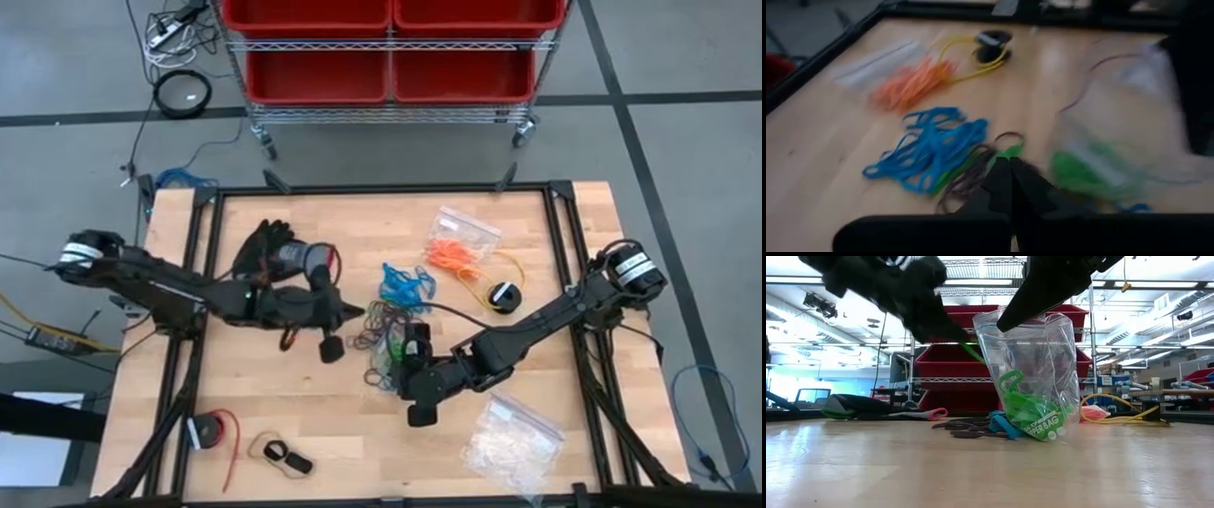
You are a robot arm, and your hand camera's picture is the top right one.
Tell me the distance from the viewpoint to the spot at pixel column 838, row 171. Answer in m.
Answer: about 0.270m
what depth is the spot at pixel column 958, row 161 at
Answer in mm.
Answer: about 262mm
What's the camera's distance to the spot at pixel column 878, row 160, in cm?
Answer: about 27.9cm
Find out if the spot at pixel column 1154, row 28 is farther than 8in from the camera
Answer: yes
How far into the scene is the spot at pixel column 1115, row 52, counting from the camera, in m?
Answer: about 0.440m
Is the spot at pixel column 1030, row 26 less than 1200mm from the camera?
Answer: yes
